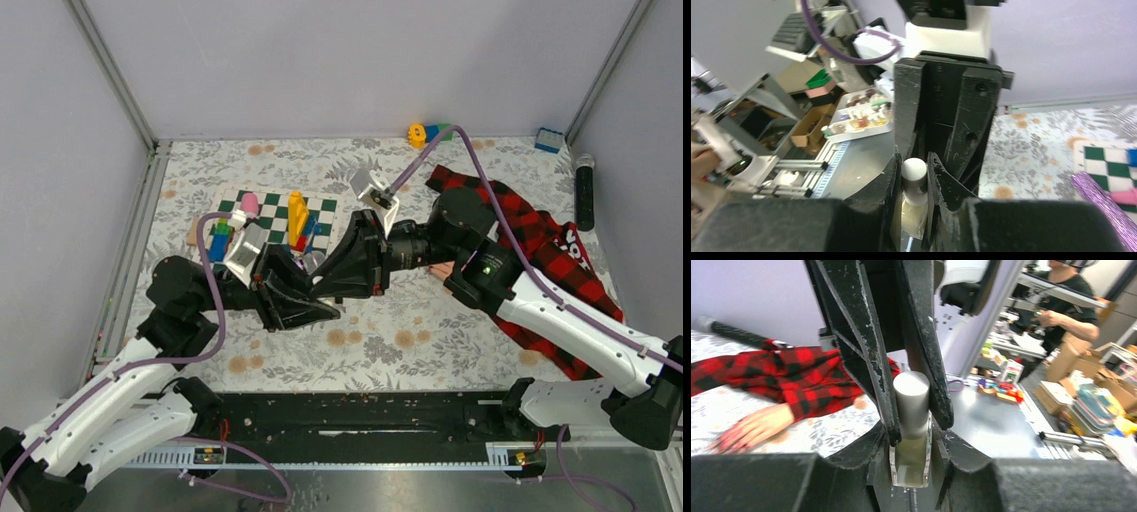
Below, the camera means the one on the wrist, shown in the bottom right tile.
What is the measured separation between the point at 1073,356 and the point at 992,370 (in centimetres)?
234.7

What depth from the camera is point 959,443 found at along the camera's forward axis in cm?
8.7

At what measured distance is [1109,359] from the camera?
139.97 inches

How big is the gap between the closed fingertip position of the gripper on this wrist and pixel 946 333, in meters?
0.378

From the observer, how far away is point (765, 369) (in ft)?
1.991

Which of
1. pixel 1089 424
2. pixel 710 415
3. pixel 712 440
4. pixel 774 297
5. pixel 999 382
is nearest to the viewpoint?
pixel 712 440

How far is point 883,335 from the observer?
14.8 cm

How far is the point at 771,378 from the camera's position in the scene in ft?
1.942

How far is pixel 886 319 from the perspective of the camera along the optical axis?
142mm

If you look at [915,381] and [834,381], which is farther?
[834,381]

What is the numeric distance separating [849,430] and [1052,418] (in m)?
2.488

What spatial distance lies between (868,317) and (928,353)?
3.0cm

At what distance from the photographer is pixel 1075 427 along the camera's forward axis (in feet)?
7.309

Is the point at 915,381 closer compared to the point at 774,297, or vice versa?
the point at 915,381

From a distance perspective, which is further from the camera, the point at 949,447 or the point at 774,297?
the point at 774,297

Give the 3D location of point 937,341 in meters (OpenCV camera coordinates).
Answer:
(0.010, -0.021, 0.100)

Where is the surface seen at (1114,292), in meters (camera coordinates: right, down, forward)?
(2.415, -1.165, 2.710)

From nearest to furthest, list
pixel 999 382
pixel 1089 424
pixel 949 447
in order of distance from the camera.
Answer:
1. pixel 949 447
2. pixel 999 382
3. pixel 1089 424

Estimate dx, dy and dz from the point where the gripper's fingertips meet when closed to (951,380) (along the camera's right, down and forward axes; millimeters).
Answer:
(140, -49, 716)

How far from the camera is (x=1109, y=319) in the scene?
3.566 m

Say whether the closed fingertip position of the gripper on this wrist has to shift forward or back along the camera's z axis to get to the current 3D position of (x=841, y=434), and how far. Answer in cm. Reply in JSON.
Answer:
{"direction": "forward", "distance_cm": 40.8}

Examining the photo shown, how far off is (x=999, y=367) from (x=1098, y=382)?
2809 millimetres

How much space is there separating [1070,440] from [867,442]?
0.874 meters

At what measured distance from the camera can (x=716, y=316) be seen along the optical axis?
2.372 ft

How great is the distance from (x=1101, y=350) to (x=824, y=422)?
14.591 ft

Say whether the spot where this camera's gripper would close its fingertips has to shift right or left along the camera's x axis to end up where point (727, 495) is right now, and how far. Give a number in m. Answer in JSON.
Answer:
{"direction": "left", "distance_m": 0.023}

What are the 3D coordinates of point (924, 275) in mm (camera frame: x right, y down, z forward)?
(4, -51, 102)
